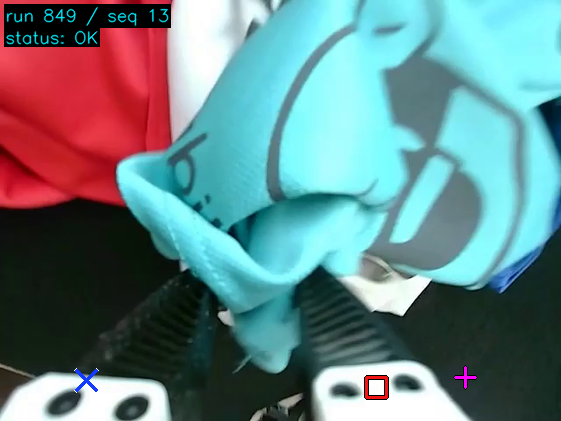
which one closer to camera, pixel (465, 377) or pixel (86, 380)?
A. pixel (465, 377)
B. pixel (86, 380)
B. pixel (86, 380)
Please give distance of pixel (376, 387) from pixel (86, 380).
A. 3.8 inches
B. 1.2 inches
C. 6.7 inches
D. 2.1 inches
D. 2.1 inches
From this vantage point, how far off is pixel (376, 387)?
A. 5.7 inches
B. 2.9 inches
B. 2.9 inches
